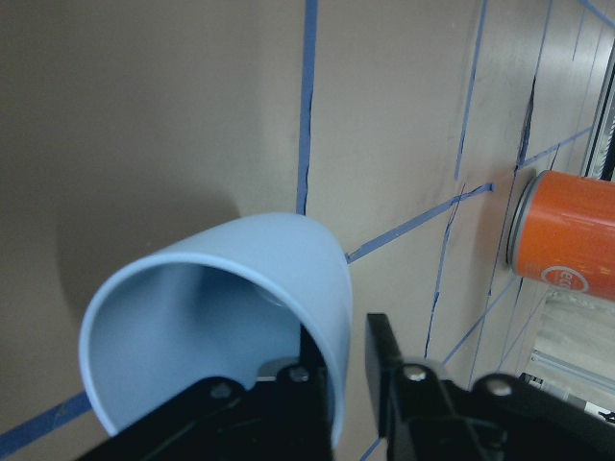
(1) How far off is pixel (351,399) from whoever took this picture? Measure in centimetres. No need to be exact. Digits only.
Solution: 39
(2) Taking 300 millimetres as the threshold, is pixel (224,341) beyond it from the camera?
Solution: No
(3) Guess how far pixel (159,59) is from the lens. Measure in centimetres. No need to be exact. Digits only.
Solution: 17
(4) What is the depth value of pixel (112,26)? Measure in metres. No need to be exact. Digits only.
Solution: 0.15
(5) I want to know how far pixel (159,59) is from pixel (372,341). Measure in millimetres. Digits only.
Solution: 126
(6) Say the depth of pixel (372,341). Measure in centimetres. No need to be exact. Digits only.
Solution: 14
